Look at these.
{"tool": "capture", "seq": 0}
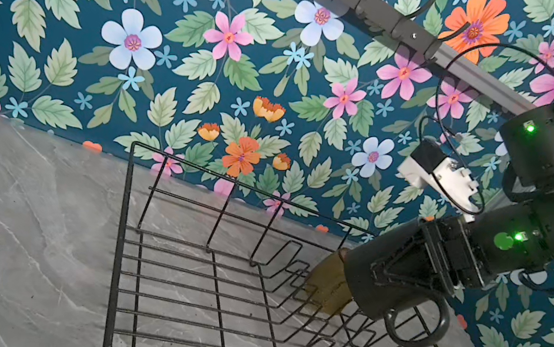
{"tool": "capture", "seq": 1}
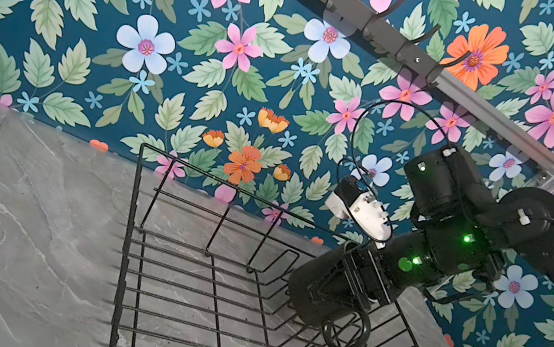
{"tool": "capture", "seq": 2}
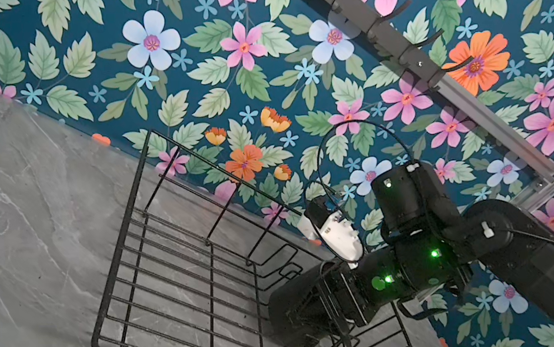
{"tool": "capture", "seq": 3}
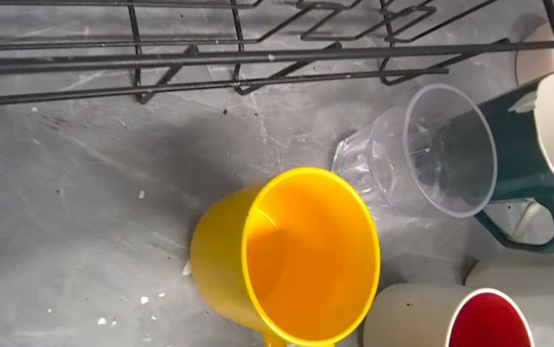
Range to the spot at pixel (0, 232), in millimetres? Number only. 216
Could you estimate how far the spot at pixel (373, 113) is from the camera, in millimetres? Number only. 366
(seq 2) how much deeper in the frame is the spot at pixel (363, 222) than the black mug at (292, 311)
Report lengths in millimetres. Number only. 414
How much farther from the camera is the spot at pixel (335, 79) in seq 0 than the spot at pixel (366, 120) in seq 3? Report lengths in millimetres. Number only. 348
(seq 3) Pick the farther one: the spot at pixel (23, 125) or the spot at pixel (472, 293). spot at pixel (472, 293)
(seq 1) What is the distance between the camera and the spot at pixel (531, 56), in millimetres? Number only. 758
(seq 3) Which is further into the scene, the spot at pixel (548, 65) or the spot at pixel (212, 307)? spot at pixel (548, 65)
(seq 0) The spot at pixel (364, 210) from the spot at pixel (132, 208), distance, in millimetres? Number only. 520
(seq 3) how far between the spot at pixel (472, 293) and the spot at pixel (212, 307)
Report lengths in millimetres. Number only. 168
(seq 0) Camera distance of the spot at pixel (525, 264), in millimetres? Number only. 386
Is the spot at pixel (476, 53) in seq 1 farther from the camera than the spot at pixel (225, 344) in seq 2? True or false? true
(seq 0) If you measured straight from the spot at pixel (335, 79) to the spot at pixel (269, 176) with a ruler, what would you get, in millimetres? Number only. 215
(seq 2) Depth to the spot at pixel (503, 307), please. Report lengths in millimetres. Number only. 912
